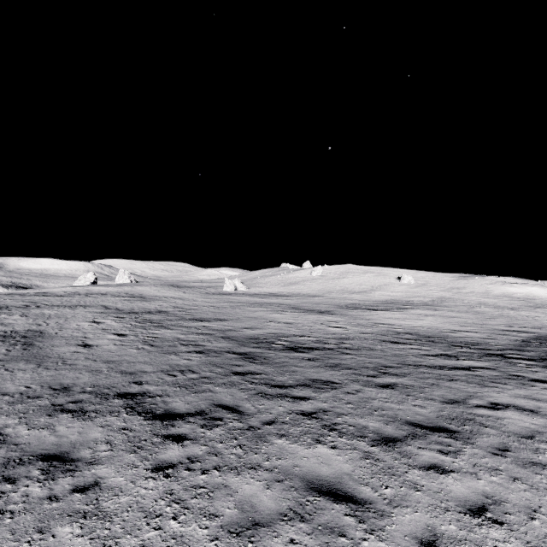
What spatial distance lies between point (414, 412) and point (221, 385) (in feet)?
20.9

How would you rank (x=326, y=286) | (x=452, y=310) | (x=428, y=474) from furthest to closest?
(x=326, y=286), (x=452, y=310), (x=428, y=474)

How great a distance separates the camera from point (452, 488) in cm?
529

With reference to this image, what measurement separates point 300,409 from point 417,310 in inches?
1420

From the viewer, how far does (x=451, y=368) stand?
13.2 meters

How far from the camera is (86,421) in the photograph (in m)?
7.10

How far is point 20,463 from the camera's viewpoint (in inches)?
214

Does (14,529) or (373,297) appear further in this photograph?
(373,297)

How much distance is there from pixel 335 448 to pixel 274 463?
5.13 ft

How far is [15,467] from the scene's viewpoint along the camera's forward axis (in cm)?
534

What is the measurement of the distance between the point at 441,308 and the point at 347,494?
43.7m

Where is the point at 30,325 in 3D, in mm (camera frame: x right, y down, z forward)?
(-16684, 3548, 18766)

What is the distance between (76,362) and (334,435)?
11.0 m

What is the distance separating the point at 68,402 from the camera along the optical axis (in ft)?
26.7

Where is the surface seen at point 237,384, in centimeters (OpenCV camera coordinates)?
(-134, 409, 1012)

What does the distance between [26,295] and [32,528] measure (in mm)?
45051

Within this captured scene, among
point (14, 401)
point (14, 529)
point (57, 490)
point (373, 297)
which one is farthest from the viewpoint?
point (373, 297)

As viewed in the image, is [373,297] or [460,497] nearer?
[460,497]

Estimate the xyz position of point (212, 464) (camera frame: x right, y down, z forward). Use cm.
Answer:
(-127, 397, 568)

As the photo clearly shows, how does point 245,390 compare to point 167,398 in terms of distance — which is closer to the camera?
point 167,398

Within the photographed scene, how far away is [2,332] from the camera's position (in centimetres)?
1639

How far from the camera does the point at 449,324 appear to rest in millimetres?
28547

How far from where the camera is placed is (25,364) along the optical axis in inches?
437
